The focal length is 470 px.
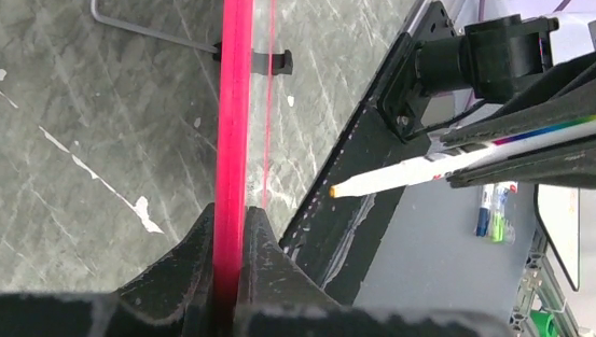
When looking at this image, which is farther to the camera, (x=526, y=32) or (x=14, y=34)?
(x=526, y=32)

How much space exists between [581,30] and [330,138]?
254 mm

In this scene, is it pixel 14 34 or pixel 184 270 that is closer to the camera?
pixel 184 270

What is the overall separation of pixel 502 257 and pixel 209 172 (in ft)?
1.896

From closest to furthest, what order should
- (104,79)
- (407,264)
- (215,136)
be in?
(104,79), (215,136), (407,264)

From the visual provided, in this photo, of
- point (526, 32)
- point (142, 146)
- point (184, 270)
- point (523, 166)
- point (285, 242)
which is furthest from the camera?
point (526, 32)

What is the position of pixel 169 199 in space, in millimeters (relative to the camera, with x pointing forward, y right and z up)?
(345, -97, -24)

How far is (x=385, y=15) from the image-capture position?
54.7cm

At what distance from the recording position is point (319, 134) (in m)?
0.466

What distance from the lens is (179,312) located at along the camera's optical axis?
66mm

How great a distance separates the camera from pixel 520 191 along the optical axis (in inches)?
31.61

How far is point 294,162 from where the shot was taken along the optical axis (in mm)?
441

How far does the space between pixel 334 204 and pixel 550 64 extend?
24.9cm

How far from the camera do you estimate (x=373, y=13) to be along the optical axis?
0.529 m

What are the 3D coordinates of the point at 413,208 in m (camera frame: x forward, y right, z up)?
(0.581, 0.138, -0.048)

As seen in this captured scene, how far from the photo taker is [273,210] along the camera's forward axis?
421 millimetres

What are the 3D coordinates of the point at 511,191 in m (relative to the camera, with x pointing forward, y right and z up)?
(0.775, 0.339, -0.036)

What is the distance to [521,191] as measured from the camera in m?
0.808

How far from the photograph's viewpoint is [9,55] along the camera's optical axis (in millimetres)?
265

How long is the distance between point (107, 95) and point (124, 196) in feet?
0.235

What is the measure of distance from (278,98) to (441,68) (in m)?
0.221

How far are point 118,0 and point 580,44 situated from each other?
1.368 feet

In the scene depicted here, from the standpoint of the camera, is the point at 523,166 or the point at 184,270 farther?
the point at 523,166
